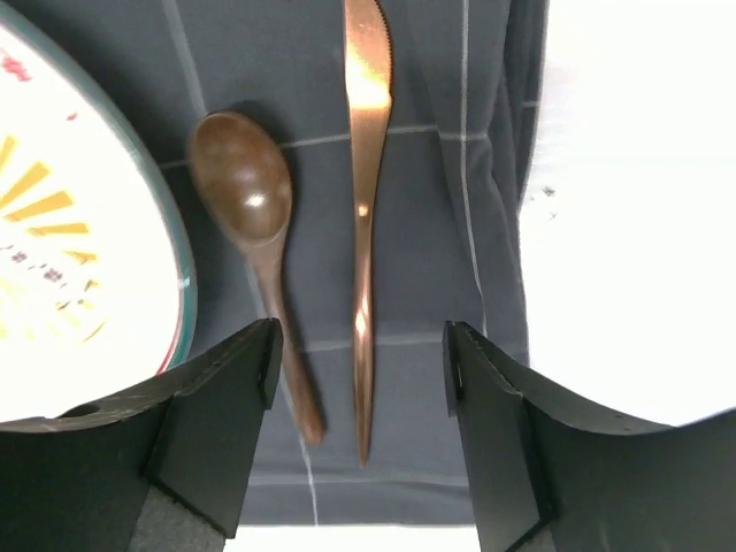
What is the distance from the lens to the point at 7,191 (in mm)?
168

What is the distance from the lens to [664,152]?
0.152 m

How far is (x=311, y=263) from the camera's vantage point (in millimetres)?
178

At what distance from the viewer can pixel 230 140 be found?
14.4cm

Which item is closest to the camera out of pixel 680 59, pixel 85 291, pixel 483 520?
pixel 483 520

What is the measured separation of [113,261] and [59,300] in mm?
37

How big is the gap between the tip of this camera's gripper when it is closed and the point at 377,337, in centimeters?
4.6

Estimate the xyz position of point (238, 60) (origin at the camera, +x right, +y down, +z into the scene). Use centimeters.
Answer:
(-4.5, -6.8, 14.3)

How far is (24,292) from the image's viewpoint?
0.191 meters

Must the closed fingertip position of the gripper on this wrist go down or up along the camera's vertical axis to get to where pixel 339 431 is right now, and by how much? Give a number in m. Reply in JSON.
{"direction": "down", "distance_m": 0.059}

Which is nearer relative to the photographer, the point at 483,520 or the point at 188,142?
the point at 483,520

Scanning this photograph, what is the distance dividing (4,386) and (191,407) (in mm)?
190

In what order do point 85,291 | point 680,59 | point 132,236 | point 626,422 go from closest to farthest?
1. point 626,422
2. point 680,59
3. point 132,236
4. point 85,291

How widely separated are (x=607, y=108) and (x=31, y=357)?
26.0 cm

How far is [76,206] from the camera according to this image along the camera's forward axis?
0.169 meters

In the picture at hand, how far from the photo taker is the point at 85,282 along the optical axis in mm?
186

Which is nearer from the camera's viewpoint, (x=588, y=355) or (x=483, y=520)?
(x=483, y=520)

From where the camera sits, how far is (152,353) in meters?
0.188

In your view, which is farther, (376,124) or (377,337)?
(377,337)

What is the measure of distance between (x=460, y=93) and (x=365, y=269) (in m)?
0.074

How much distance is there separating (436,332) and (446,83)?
3.91 inches

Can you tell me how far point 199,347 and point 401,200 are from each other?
114mm

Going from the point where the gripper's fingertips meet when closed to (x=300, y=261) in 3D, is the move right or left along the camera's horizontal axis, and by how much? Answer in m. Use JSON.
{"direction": "left", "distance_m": 0.025}

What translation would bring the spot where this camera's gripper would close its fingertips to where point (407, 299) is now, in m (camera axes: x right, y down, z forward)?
(0.018, -0.008, 0.033)

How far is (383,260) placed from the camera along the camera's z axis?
0.575 feet

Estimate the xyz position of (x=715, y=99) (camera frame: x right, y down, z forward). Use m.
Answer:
(0.108, -0.055, 0.143)

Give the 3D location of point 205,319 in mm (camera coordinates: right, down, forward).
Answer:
(-74, 20, 194)
